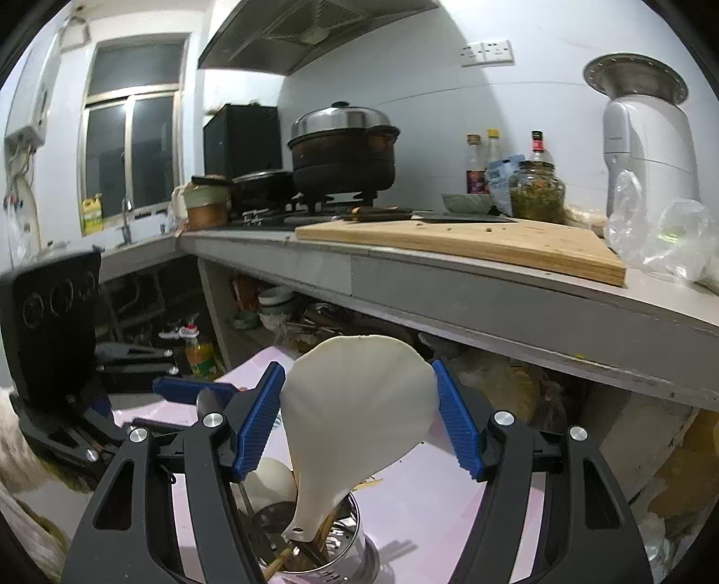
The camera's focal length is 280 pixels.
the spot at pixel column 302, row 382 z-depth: 0.11 m
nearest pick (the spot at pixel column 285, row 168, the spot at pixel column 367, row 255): The spot at pixel column 367, row 255
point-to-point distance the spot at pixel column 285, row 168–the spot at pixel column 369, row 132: 0.91 m
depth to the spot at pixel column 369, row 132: 0.54 m
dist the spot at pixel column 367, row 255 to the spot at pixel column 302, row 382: 0.23 m
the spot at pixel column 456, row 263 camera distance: 0.25 m
